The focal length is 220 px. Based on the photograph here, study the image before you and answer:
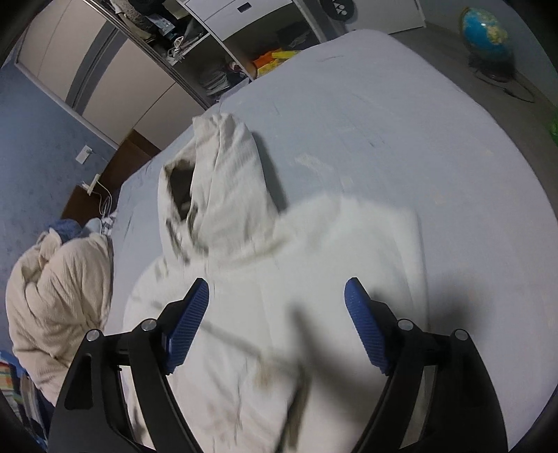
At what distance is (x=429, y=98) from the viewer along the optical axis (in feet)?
0.789

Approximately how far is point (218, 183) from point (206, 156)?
6.1 cm

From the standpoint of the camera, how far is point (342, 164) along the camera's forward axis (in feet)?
0.933

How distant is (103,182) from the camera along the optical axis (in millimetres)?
1133

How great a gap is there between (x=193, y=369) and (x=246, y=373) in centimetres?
10.6

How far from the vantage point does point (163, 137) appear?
143.0cm

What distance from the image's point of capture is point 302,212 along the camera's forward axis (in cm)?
23.9

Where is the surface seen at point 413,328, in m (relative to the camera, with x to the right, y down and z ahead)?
(0.054, 0.041, 0.066)

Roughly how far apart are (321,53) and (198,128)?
18.70 inches

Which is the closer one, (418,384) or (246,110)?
(418,384)

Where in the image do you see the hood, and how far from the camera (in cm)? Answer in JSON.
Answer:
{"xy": [223, 174], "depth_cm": 28.0}

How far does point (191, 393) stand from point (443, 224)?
398mm

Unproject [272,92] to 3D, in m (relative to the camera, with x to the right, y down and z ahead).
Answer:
(-0.014, -0.378, 0.514)

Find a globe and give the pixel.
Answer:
[487,35]

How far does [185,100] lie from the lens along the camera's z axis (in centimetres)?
118.0

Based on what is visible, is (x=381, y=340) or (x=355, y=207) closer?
(x=381, y=340)

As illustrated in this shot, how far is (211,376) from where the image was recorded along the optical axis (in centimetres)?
22.7

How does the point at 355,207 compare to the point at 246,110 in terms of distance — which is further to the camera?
the point at 246,110

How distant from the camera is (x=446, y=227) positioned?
17.5 centimetres
